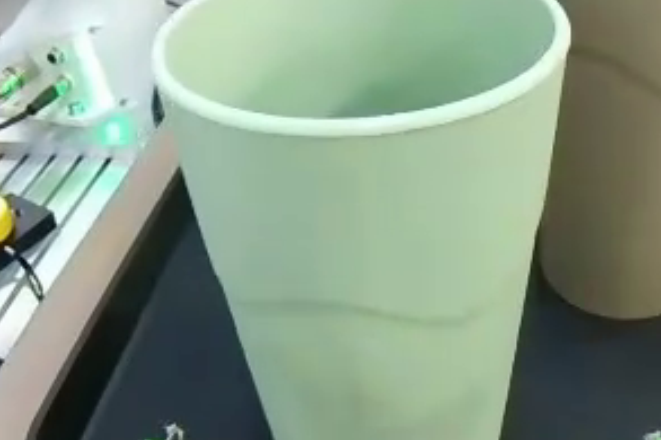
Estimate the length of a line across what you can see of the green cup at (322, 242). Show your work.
True span ≈ 7.1 cm
Edge pixels: (199, 223), (527, 274)
Span in the image = √((527 - 199)² + (274 - 223)²) = 332 px
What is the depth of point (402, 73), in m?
0.21
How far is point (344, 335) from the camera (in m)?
0.17
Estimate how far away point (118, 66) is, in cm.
70.3
